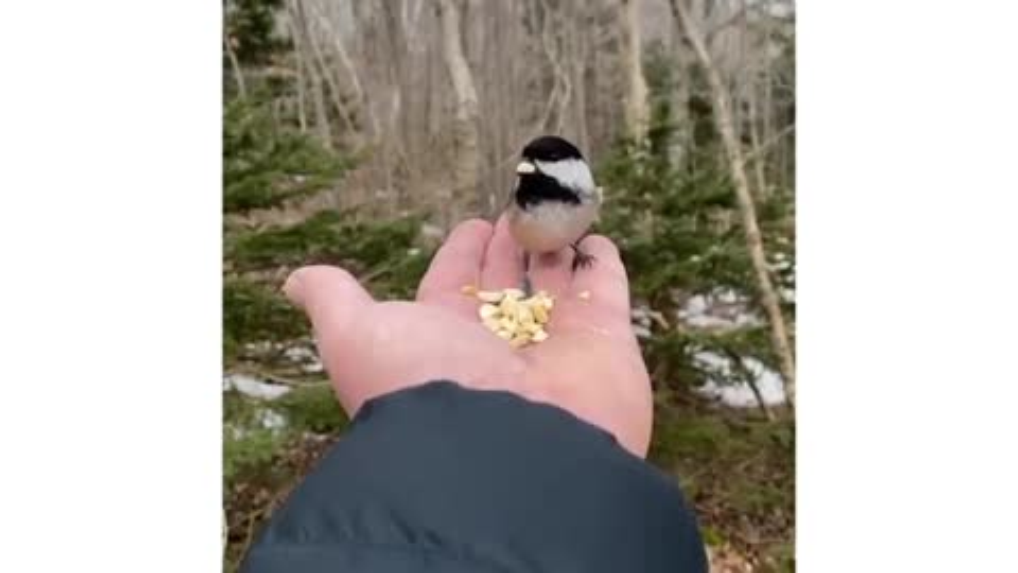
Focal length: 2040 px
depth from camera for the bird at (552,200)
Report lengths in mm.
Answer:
978
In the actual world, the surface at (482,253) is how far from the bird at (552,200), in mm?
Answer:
47
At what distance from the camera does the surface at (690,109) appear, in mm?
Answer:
1002
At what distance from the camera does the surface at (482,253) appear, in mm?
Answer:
999
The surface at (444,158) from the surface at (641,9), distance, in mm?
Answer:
121
